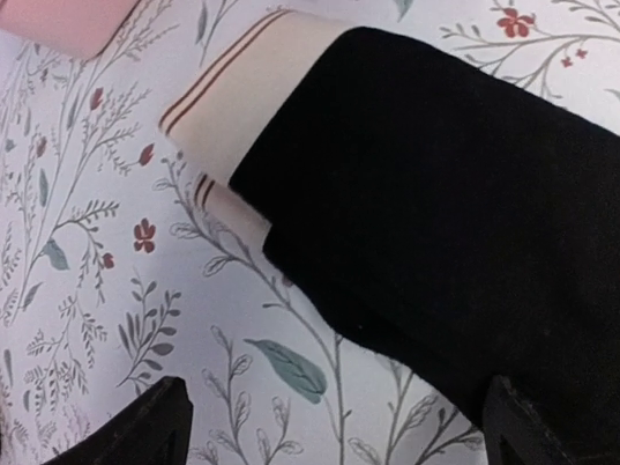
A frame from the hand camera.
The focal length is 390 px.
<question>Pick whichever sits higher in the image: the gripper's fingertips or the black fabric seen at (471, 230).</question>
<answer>the black fabric seen at (471, 230)</answer>
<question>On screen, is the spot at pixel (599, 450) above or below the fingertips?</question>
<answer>below</answer>
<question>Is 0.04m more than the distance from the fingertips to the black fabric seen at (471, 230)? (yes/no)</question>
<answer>no</answer>
